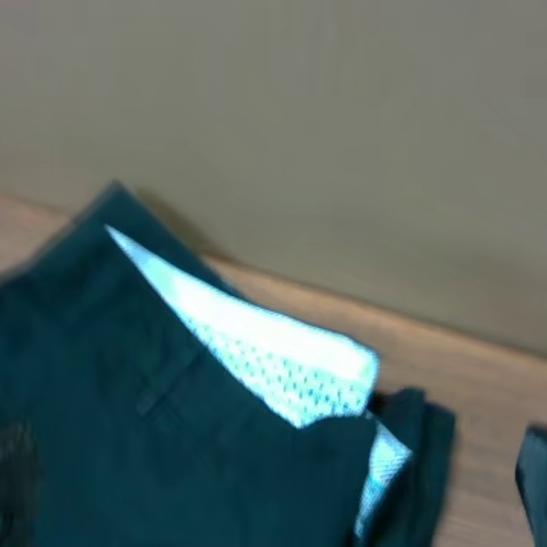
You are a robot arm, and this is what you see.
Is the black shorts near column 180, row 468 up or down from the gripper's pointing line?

down

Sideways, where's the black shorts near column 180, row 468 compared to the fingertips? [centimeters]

5.0 cm left

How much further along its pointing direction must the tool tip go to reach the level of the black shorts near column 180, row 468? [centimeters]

roughly 10.3 cm

